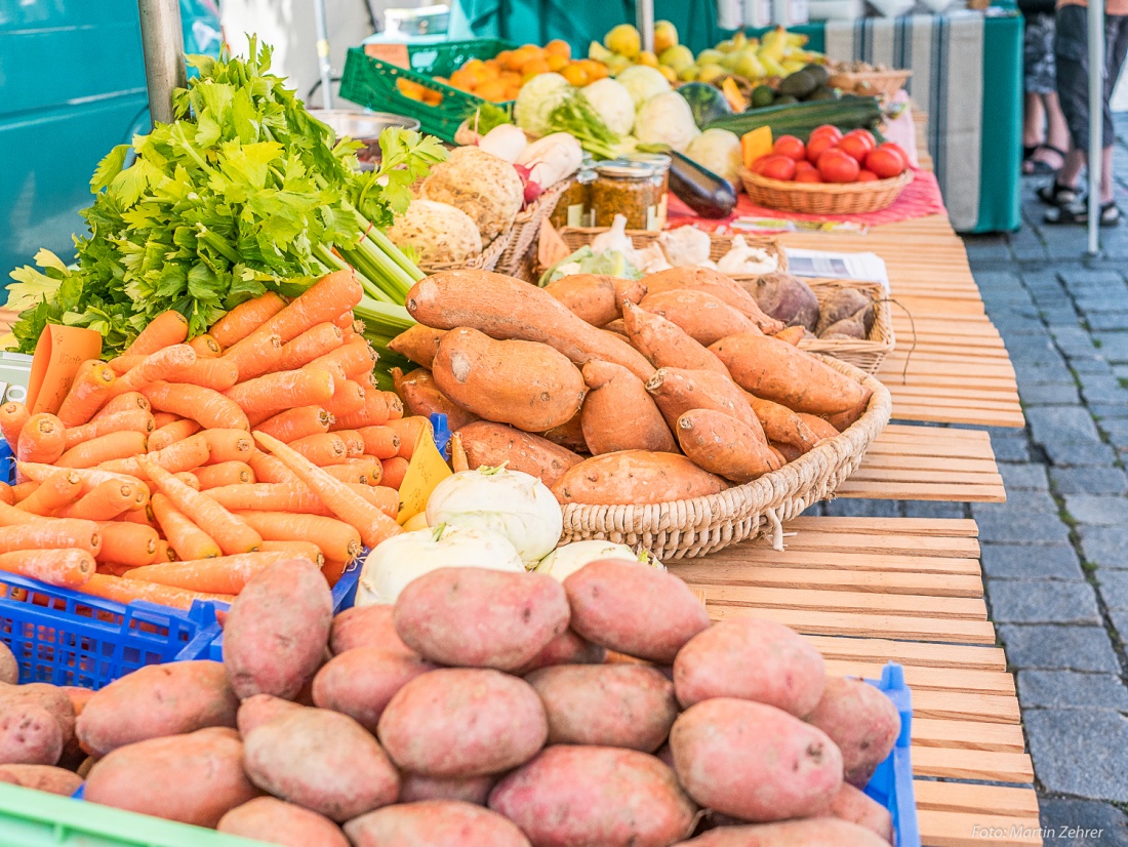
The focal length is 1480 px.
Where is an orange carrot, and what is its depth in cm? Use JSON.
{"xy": [211, 571], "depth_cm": 120.6}
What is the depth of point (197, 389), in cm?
131.5
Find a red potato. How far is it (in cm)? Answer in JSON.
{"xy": [754, 760], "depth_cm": 90.5}
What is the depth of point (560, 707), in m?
0.95
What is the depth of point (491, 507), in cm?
124.1
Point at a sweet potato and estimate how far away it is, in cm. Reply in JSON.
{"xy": [516, 317], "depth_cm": 141.3}
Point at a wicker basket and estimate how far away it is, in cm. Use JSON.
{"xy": [740, 498], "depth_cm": 132.6}
